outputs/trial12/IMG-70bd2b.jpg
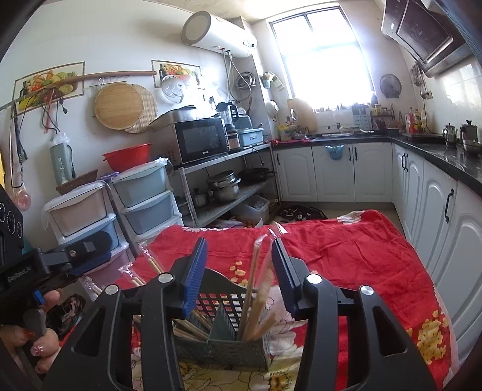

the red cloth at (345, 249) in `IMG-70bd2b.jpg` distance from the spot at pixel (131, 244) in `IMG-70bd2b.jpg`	38 in
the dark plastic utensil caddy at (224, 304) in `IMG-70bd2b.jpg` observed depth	9 in
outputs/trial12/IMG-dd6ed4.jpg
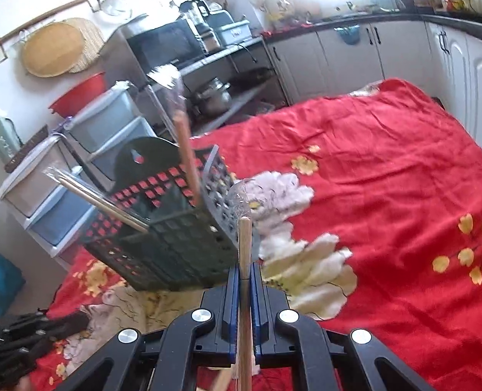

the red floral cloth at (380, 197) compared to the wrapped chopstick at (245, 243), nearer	the wrapped chopstick
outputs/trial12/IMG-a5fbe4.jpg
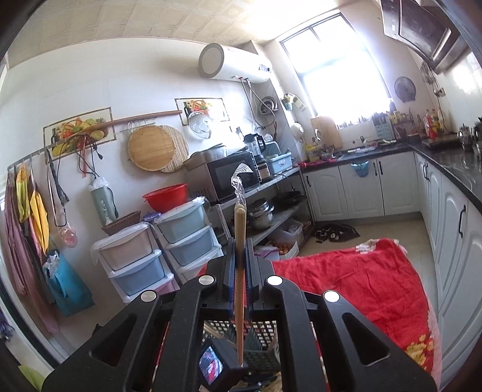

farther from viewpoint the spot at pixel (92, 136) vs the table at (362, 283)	the spot at pixel (92, 136)
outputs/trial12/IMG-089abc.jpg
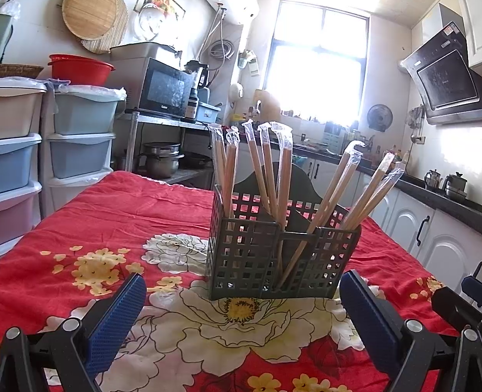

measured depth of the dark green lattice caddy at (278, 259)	10 in
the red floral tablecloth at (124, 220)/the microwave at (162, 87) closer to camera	the red floral tablecloth
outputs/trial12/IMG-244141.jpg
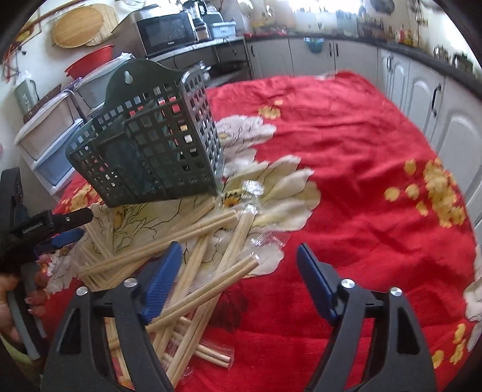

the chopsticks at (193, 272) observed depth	5 in
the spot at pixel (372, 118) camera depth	8 in
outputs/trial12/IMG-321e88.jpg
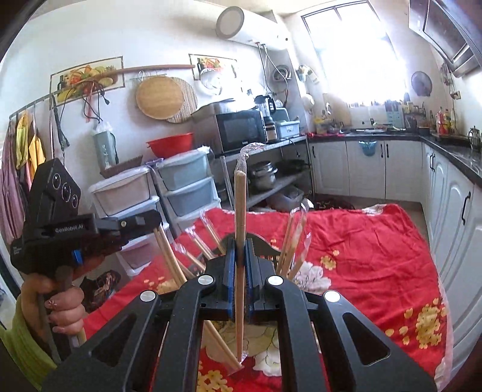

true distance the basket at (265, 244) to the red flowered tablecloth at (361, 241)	11 in
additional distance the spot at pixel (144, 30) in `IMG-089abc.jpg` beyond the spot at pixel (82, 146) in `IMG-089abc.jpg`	17 in
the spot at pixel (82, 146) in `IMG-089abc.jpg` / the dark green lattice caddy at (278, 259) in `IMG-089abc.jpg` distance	33 in
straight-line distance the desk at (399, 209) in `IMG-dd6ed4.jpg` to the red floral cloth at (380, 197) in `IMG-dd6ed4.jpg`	1 in
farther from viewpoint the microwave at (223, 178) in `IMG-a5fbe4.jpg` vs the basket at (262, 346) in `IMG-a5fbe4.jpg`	the microwave
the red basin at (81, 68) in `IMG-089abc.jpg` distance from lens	25 in
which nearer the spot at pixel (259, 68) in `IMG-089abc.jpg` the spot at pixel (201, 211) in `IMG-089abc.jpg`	the spot at pixel (201, 211) in `IMG-089abc.jpg`
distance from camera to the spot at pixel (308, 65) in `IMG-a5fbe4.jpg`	77 in
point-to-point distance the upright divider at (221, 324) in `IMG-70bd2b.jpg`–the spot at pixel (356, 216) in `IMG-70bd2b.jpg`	20 in
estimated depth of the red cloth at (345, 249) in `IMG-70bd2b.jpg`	15 in
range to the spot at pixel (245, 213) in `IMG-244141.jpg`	6 in
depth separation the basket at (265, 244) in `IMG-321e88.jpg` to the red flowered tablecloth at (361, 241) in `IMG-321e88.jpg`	4 in
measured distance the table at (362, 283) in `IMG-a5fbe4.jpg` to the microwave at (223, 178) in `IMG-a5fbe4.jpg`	40 in
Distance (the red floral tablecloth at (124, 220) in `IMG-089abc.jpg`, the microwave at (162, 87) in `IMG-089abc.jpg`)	36 in
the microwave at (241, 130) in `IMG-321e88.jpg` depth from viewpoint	47 in
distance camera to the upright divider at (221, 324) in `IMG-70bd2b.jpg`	8 in
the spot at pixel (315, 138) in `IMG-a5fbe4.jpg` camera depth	75 in
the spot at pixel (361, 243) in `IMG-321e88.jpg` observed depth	15 in
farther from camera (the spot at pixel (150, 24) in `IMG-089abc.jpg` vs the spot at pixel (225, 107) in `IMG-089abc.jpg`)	the spot at pixel (225, 107) in `IMG-089abc.jpg`
